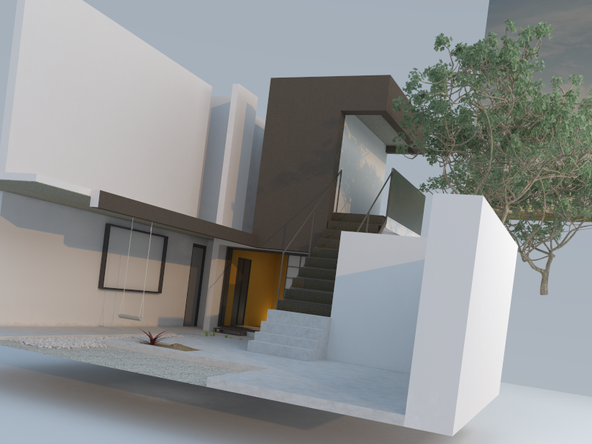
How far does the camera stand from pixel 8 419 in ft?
23.0

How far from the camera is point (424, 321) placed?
6247mm

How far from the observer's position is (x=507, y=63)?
31.7 ft

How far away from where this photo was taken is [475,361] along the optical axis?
6.94 m

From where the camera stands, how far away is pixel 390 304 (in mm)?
10504

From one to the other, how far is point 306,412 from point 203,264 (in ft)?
22.7

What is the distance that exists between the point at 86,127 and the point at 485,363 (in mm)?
8261

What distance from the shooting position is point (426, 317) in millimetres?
6250

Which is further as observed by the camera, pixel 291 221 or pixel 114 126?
pixel 291 221

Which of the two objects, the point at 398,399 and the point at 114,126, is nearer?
the point at 398,399

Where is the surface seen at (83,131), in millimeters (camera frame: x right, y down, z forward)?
(-3877, -1625, 11880)

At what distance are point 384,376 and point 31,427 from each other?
4974mm

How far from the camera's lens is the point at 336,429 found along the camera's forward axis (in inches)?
340

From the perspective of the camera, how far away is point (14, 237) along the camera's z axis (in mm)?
10519

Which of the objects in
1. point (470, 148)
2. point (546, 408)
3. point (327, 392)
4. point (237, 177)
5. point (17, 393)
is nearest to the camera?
point (327, 392)

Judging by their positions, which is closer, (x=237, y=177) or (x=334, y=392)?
(x=334, y=392)

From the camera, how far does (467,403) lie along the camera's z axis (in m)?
6.70

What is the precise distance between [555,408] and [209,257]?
881 centimetres

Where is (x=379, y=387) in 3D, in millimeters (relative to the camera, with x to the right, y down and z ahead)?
(1079, 2131, 8003)

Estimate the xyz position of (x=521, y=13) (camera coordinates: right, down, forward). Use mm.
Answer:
(8402, -7722, 24831)

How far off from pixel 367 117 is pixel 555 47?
12.7m

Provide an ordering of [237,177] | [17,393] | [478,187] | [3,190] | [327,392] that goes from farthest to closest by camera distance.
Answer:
[237,177], [478,187], [3,190], [17,393], [327,392]

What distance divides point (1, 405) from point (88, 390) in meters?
1.73
